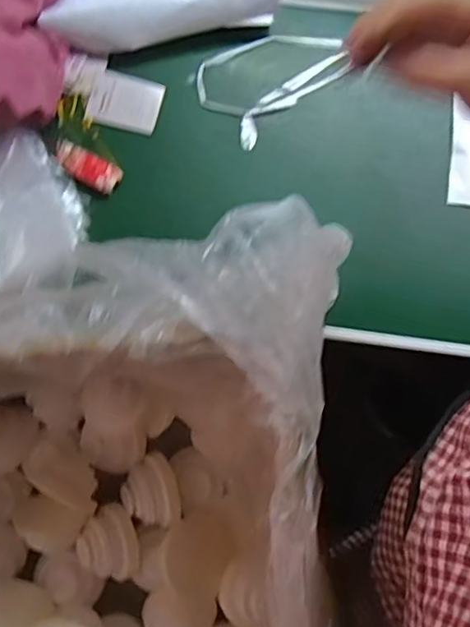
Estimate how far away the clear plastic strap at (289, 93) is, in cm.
56.3
